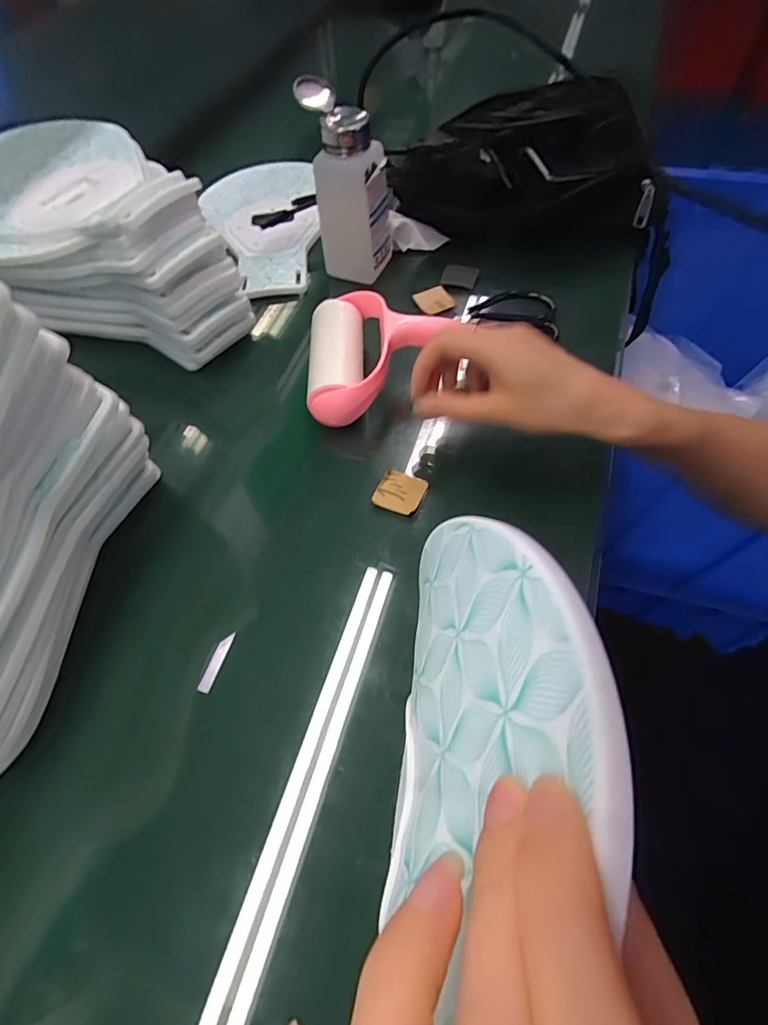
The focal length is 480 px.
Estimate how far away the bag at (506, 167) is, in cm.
48.1
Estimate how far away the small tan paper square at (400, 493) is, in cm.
34.8
